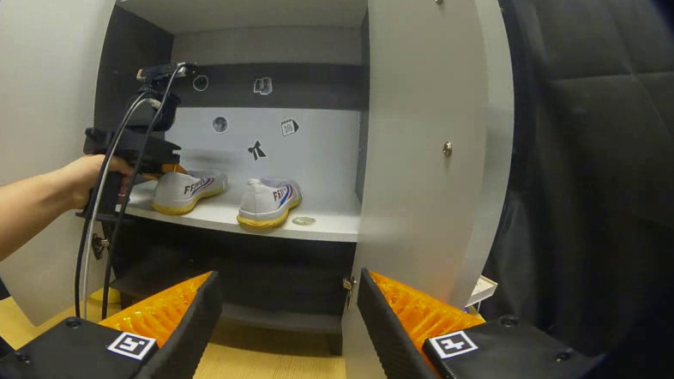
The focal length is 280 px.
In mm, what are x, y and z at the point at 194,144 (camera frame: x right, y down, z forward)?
(-353, -123, 608)

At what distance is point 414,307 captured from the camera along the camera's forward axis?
0.360ft

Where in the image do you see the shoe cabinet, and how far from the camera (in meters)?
[255, 1], 0.392 meters

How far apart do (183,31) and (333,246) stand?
2.466 feet

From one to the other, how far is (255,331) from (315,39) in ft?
2.49

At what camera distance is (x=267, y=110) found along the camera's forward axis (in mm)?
598

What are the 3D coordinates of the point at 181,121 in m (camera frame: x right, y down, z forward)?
(-0.388, -0.190, 0.589)

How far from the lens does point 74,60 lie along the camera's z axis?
22.8 centimetres

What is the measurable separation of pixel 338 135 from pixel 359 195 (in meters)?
0.17

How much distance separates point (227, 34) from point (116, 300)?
30.78 inches

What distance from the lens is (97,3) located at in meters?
0.22

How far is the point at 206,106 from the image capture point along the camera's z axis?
1.916ft

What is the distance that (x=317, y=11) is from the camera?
45.8cm

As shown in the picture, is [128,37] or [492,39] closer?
[492,39]

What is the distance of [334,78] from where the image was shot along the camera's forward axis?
1.924 feet

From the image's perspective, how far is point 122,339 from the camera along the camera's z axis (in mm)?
56

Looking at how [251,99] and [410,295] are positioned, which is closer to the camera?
[410,295]

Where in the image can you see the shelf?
(289, 227)

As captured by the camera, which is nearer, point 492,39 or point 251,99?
point 492,39
